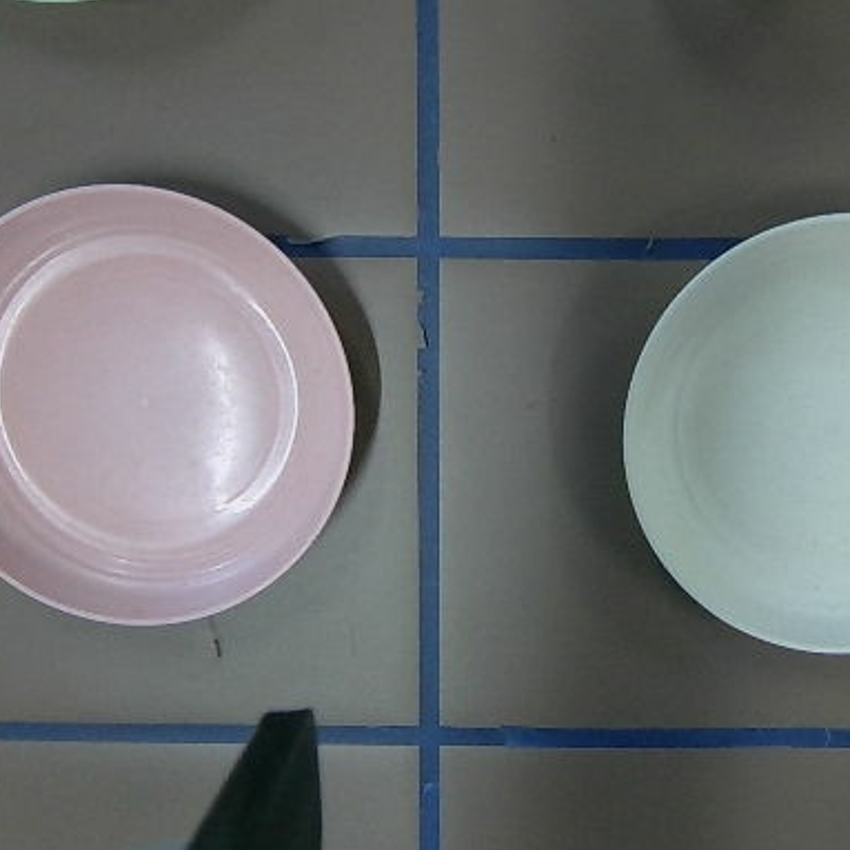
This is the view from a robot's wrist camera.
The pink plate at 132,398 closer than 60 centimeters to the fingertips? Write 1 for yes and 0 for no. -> 1
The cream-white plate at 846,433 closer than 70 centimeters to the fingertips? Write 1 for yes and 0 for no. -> 1
